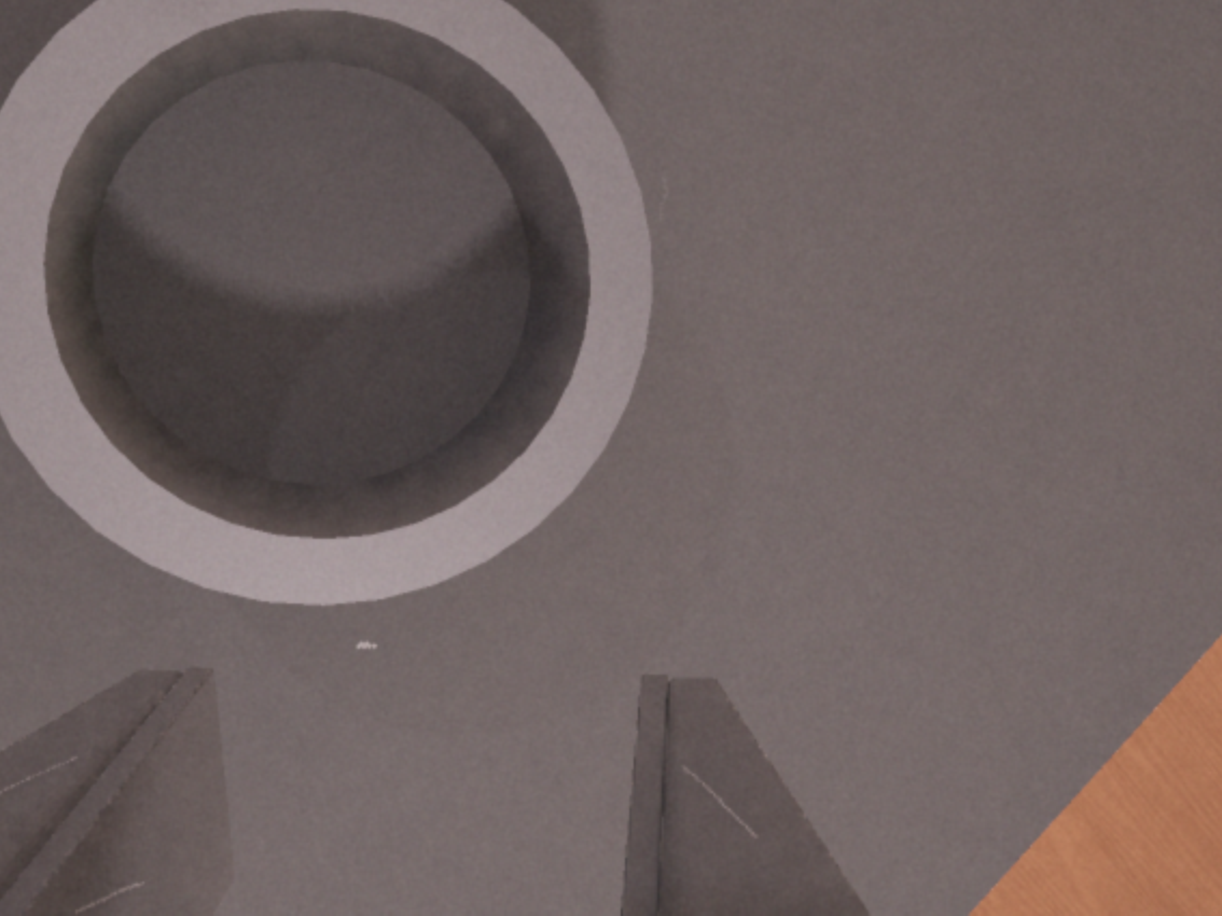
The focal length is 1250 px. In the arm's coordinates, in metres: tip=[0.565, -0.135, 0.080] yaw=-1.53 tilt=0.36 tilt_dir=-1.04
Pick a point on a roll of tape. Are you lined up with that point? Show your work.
Roll of tape: at (212, 39)
Where the gripper would land: (335, 459)
Error right in the image ≈ -0.017 m
Error up in the image ≈ 0.068 m
Image right, in the arm's axes = (cos(yaw), sin(yaw)) = (cos(-1.53), sin(-1.53)) = (0.041, -0.999)
Image up, in the arm's axes = (-sin(yaw), cos(yaw)) = (0.999, 0.041)
Move = error right × image right + error up × image up = -0.017 × (0.041, -0.999) + 0.068 × (0.999, 0.041) = (0.067, 0.020) m
Goal = tip + move = (0.565, -0.135) + (0.067, 0.020) = (0.632, -0.115) m
Distance to move = √(0.067² + 0.020²) = 0.070 m
Lined up (within 0.02 m)? 0.070 ≥ 0.02, so no
